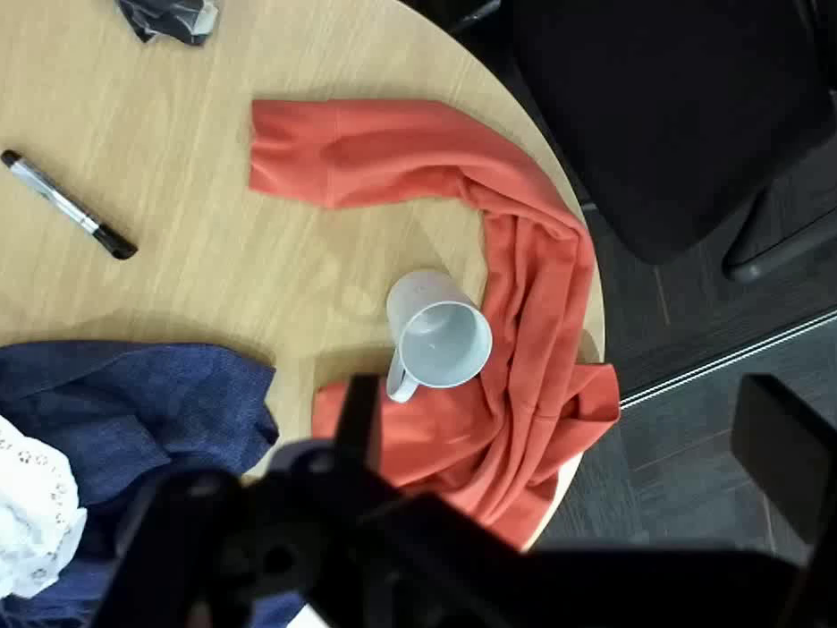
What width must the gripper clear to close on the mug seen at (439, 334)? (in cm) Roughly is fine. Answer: approx. 10 cm
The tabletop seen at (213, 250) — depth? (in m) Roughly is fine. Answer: approx. 0.68 m
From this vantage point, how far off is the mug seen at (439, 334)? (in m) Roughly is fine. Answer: approx. 0.70 m
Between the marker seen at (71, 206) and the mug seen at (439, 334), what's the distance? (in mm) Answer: approx. 376 mm
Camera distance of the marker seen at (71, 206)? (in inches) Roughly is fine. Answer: approx. 24 in
